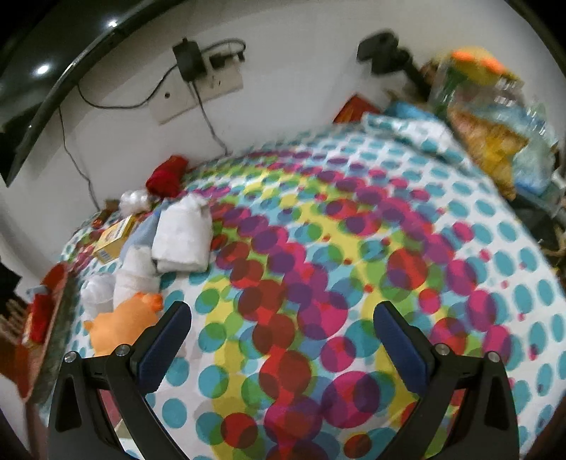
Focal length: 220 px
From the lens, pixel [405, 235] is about 15.3 centimeters away.
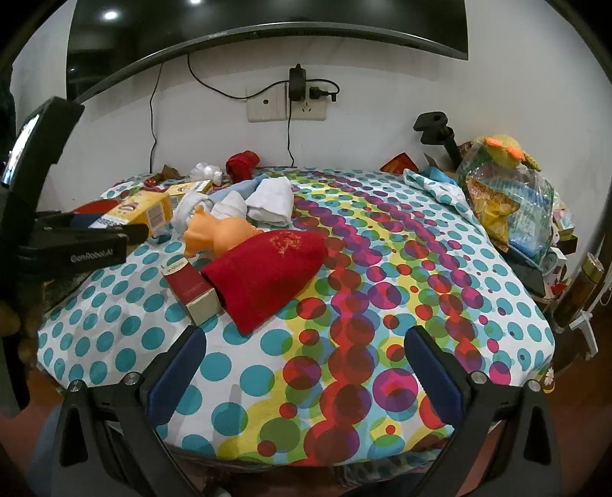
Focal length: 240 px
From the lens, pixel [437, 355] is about 7.8 centimeters away.
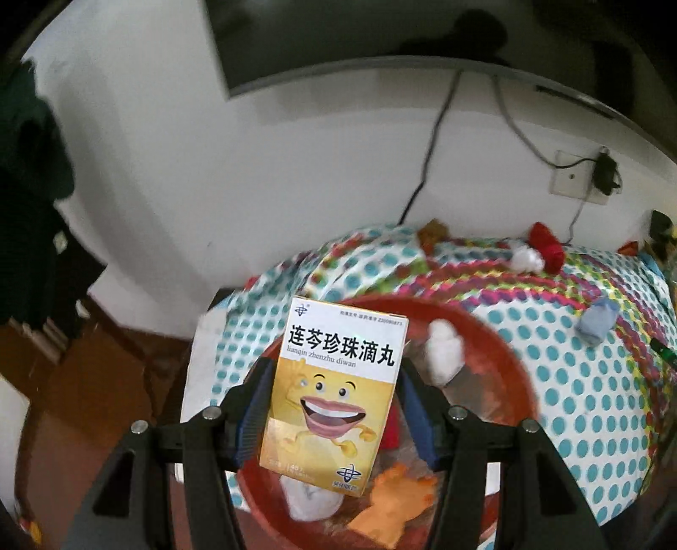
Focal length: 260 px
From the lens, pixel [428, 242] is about 42.4 centimeters away.
